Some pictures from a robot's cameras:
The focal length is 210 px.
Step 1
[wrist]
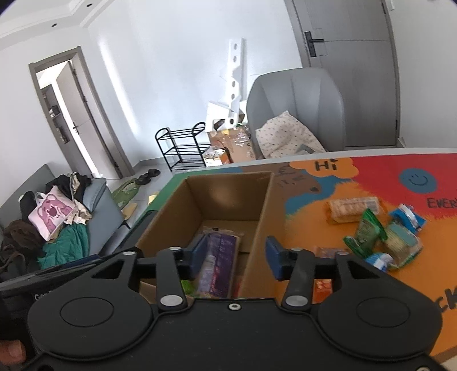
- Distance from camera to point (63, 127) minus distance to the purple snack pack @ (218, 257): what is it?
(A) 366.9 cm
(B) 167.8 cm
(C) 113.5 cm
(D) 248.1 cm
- D
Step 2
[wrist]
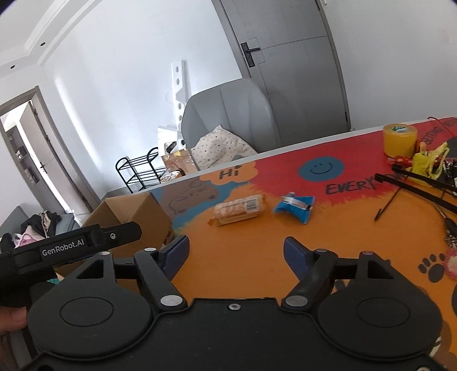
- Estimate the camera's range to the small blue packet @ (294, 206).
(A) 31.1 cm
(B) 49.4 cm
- A
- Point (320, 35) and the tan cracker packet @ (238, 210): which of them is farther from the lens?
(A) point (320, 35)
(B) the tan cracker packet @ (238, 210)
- A
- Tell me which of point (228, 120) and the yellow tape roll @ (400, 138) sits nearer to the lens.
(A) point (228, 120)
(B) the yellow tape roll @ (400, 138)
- B
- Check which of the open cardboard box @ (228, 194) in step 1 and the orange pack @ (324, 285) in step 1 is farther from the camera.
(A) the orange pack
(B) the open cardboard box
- B
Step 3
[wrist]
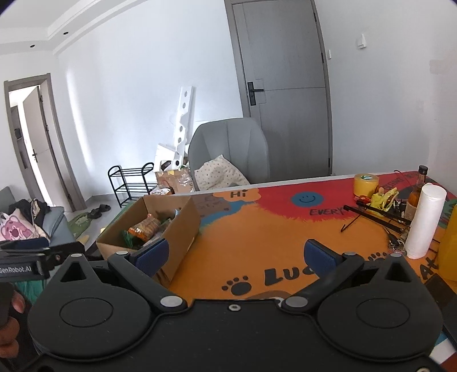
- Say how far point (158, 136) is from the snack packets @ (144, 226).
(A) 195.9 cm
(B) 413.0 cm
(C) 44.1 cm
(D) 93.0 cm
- A
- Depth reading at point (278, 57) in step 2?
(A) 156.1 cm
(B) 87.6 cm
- A
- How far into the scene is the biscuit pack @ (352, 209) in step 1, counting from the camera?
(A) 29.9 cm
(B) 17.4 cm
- A
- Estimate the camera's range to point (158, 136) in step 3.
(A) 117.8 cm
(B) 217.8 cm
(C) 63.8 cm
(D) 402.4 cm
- B
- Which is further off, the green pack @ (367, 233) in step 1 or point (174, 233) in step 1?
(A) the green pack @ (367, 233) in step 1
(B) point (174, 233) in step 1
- B
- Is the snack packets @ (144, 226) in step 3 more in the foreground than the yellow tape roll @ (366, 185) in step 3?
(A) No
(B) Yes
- B
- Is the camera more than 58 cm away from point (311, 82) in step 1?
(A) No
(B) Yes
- B
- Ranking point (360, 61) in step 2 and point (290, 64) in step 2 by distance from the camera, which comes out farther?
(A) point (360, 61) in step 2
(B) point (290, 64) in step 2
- B
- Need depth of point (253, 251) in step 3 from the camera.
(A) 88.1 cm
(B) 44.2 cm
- B
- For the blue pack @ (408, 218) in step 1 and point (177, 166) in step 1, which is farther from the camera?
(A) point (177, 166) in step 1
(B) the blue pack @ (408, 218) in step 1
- A
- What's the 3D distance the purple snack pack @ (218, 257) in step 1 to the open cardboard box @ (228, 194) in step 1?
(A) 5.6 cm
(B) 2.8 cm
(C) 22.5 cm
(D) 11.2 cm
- D
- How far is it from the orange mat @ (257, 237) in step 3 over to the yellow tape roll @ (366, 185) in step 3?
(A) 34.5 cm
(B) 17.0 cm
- A
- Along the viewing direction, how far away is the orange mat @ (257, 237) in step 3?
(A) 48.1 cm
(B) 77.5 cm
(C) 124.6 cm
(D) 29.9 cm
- A
